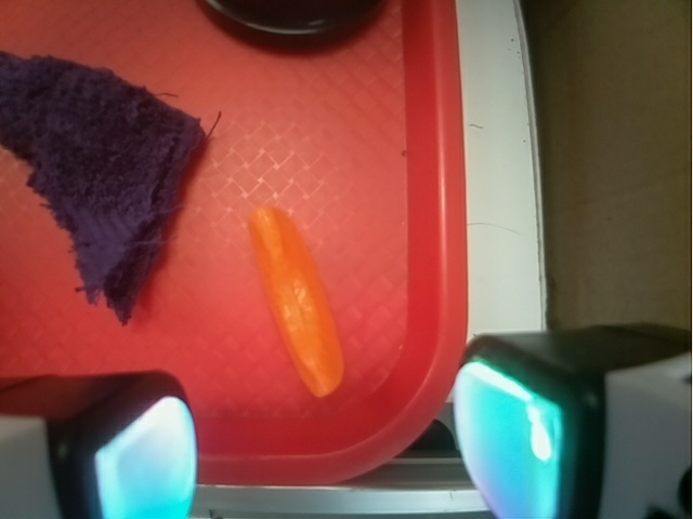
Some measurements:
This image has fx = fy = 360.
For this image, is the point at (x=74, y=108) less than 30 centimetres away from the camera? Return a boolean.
True
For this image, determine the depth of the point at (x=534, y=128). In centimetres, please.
Approx. 15.6 centimetres
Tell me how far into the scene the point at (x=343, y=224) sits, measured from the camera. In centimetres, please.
Approx. 14.1 centimetres
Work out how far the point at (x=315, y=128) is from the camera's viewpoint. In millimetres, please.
Approx. 143 millimetres
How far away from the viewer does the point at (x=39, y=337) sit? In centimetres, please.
Approx. 12.6 centimetres
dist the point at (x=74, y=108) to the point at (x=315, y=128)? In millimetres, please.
Approx. 85 millimetres
